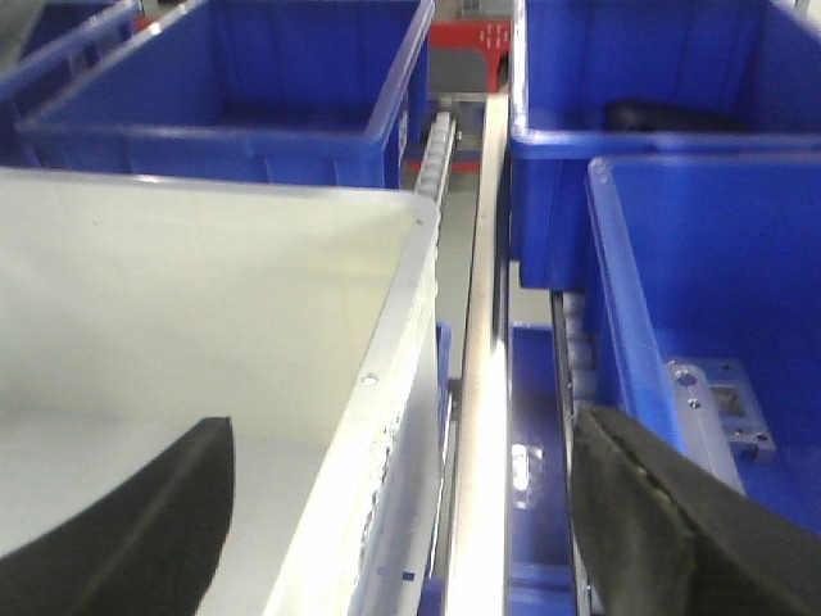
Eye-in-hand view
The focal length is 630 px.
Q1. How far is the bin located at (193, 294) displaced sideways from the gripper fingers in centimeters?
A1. 14.3 centimetres left.

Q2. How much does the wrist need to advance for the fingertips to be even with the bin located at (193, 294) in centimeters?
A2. 29.8 centimetres.

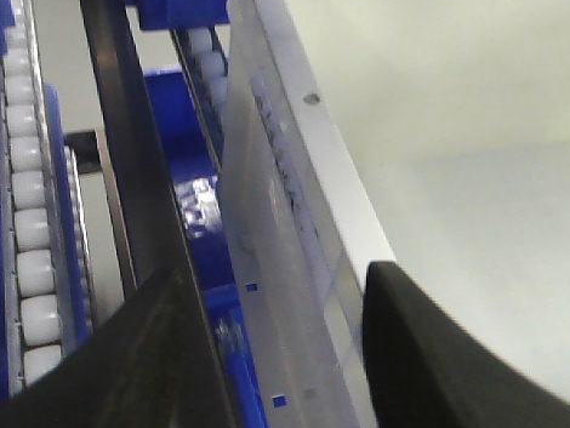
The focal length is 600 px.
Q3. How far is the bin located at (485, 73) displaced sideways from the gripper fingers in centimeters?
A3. 15.8 centimetres right.

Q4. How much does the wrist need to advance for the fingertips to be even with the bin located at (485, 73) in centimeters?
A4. 32.7 centimetres.

